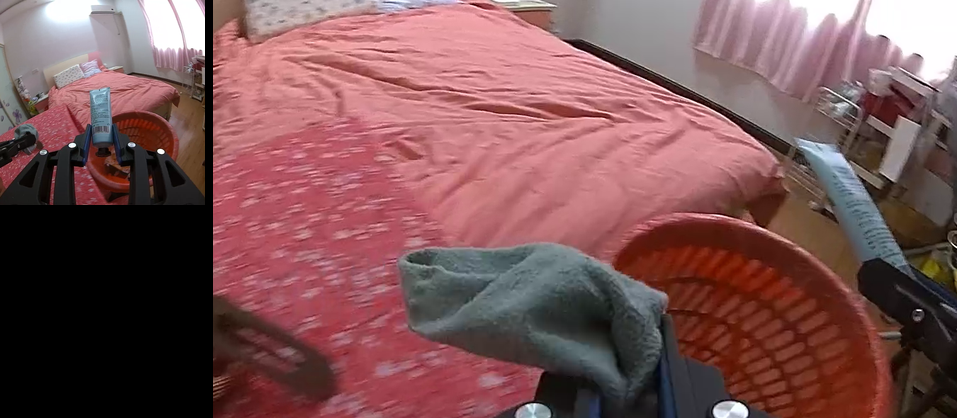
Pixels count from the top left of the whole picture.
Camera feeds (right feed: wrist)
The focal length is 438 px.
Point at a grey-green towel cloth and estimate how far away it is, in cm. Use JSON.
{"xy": [527, 305], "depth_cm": 9.3}
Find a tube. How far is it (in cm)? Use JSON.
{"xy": [852, 206], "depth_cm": 18.7}
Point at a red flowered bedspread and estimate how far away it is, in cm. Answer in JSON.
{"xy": [315, 203], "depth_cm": 29.8}
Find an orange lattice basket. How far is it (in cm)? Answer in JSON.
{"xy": [776, 324], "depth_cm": 45.2}
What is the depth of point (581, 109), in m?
1.16
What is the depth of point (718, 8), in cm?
233.0
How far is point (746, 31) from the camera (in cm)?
226.7
